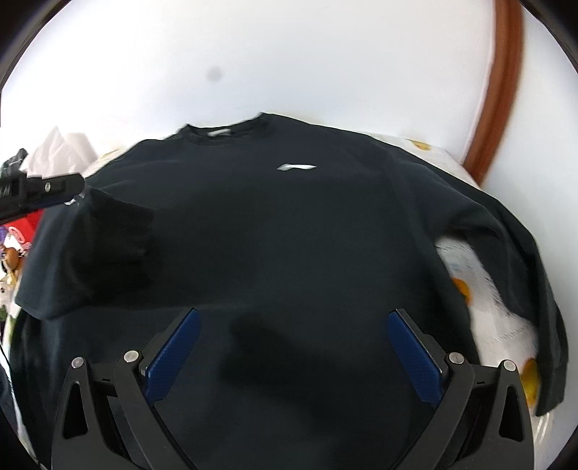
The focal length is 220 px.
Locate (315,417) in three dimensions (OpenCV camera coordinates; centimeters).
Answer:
(1.6, 11.1, 11.1)

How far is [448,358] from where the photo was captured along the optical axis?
6.3 centimetres

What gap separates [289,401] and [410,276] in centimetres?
14.4

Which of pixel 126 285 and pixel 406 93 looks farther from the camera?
pixel 406 93

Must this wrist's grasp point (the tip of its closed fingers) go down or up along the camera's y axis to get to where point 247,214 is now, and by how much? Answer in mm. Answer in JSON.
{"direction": "up", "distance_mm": 67}

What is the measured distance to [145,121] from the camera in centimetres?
35.1

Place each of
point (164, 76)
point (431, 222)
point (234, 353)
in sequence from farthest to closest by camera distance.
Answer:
point (164, 76), point (431, 222), point (234, 353)

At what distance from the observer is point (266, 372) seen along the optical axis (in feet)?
0.433

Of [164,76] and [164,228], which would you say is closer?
[164,228]

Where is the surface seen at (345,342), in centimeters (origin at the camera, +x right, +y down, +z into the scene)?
(3.9, 7.0, 14.7)

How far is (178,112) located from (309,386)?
0.493 meters

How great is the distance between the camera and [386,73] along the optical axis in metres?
0.286

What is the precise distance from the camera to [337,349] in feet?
0.470

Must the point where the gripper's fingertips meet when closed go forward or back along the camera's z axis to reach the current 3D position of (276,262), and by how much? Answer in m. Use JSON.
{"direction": "forward", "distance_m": 0.060}

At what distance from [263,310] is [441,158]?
428 millimetres

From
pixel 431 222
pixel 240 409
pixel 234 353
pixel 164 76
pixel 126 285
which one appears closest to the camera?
pixel 240 409

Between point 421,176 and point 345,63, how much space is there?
0.246 metres

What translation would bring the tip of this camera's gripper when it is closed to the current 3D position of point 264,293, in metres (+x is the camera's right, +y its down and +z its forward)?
(-0.022, 0.001, 0.042)

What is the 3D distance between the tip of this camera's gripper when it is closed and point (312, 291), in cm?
4.5

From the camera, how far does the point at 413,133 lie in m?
0.371

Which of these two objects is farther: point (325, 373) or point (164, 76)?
point (164, 76)

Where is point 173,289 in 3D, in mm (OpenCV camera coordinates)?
(-102, 39, 171)

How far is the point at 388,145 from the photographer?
335mm

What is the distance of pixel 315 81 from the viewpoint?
31.7cm

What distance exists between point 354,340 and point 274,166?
23.2cm

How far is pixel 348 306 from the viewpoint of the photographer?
0.539ft
